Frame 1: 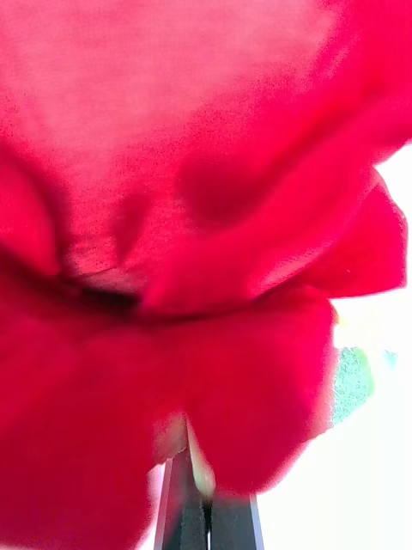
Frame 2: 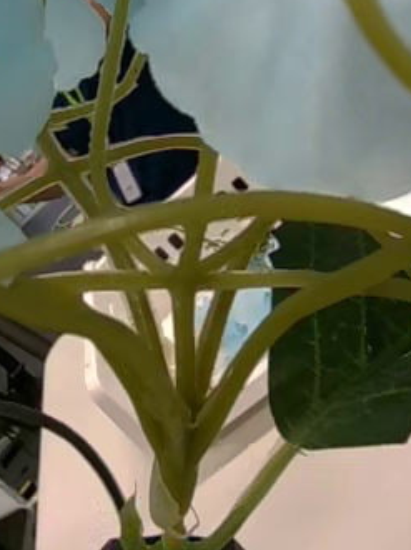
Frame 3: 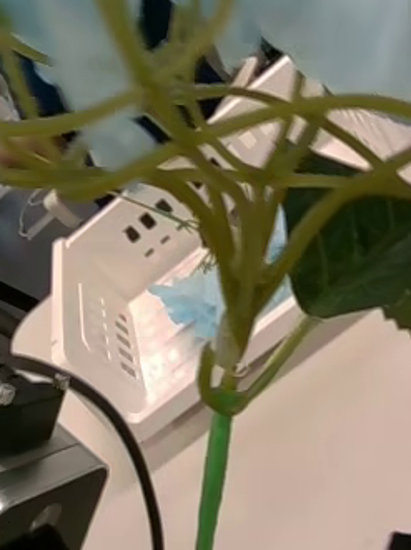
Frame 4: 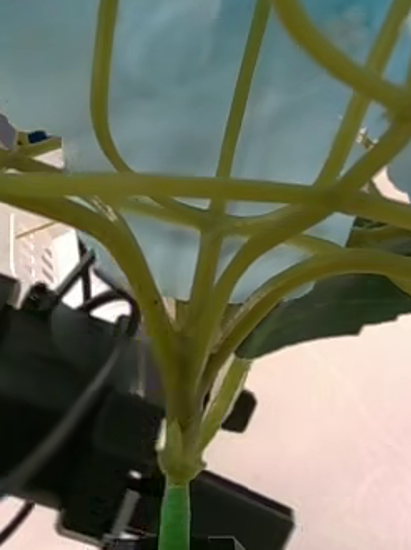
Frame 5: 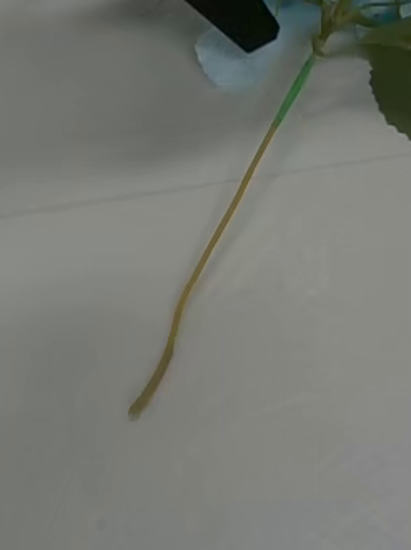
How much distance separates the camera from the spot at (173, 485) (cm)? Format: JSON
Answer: {"value_cm": 30.7}
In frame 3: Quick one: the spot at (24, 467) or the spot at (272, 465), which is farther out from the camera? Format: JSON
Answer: {"value": "spot at (272, 465)"}
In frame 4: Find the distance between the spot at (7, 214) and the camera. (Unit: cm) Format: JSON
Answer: {"value_cm": 70.8}
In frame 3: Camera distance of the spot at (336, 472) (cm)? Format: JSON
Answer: {"value_cm": 47.3}
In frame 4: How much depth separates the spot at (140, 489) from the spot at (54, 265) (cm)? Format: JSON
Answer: {"value_cm": 51.3}
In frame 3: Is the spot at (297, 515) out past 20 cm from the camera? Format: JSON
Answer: {"value": true}
